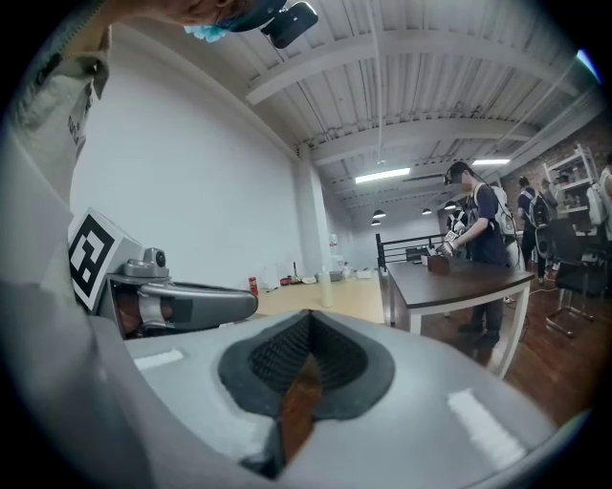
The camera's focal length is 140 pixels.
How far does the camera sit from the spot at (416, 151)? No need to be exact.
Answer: 2.6 metres
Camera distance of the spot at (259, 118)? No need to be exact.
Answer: 1.3 metres
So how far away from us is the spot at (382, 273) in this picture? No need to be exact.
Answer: 3.9 metres
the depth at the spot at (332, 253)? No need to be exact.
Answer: 2.9 metres
